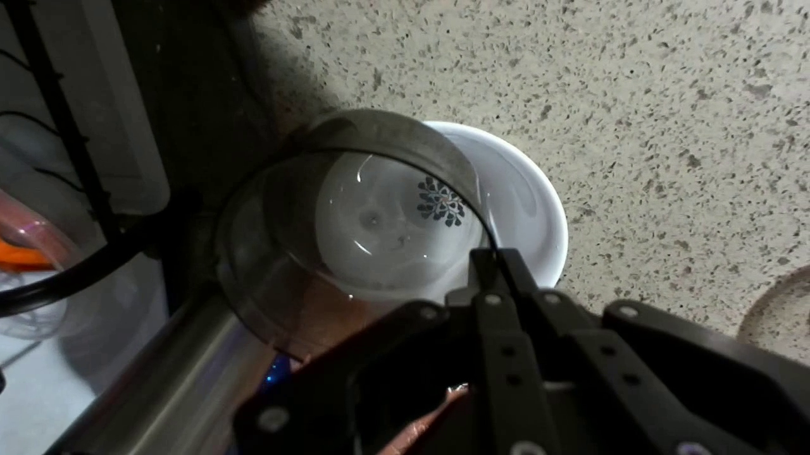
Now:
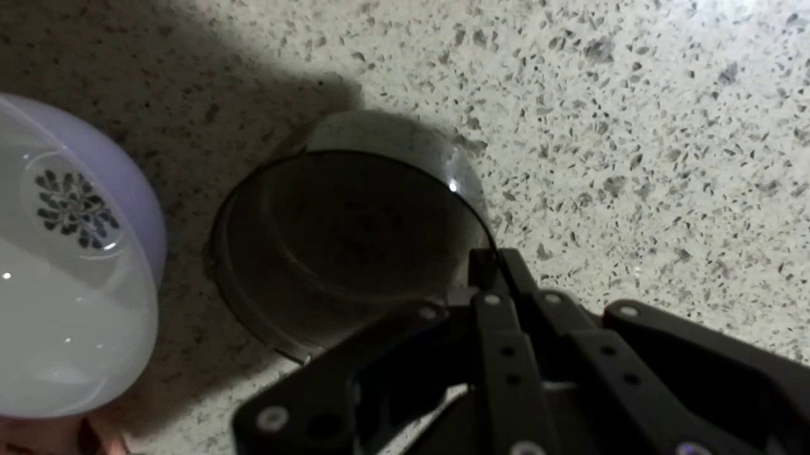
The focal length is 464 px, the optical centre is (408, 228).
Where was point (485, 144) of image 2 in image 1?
[770, 86]
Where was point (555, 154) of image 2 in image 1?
out of view
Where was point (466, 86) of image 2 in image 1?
[755, 45]
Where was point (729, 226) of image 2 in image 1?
out of view
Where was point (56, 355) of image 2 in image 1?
hidden
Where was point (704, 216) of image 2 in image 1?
out of view
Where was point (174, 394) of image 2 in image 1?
hidden
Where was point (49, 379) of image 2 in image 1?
hidden
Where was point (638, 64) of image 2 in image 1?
out of view
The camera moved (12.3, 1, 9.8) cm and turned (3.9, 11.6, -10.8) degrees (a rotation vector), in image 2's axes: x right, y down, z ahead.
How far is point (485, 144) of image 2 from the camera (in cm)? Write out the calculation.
Match in image 1: (770, 86)
Lens distortion: small
With the camera's turn undone = (770, 86) rotated by (-3.9, -11.6, 10.8) degrees = (649, 187)
Shift in x = 649 - 485 = 164 px
Pixels from centre = 649 - 408 = 241 px
Depth = (focal length · move right - pixels from centre · move ahead) / shift = (464 · 12.3 - 241 · 9.8) / 164 = (5707.2 - 2361.8) / 164 = 3345.4 / 164 = 20.4 cm
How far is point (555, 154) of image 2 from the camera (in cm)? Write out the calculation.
Match in image 1: out of view, so can't triangulate
Depth ≈ 20.4 cm
